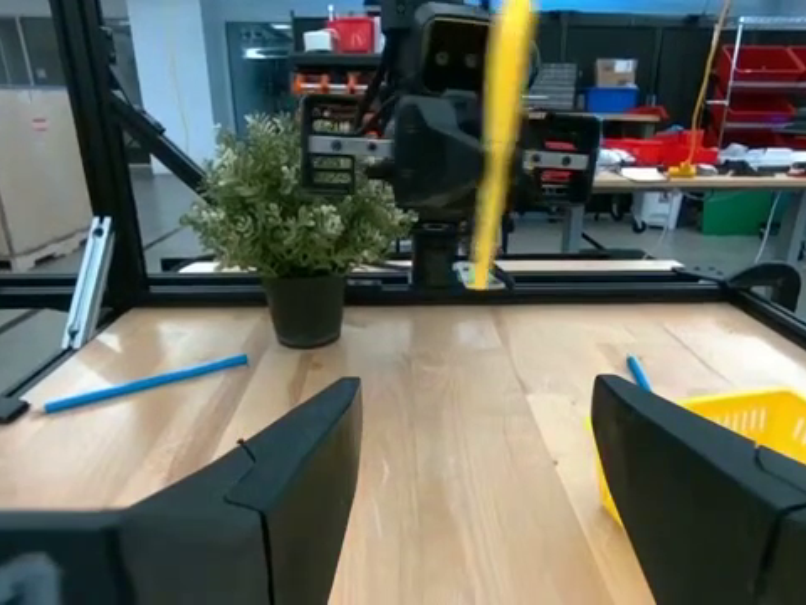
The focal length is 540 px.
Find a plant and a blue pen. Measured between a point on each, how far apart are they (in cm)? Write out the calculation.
Plant: pixel (281, 229), depth ≈ 45.6 cm
Blue pen: pixel (64, 404), depth ≈ 42.5 cm
Difference in the image plane ≈ 21.8 cm
Depth difference = 45.6 − 42.5 = 3.1 cm
Total distance = √(difference in the image plane² + depth difference²) = √(21.8² + 3.1²) = 22.0 cm
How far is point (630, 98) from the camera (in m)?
3.673
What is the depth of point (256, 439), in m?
0.076
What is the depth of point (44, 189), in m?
3.460
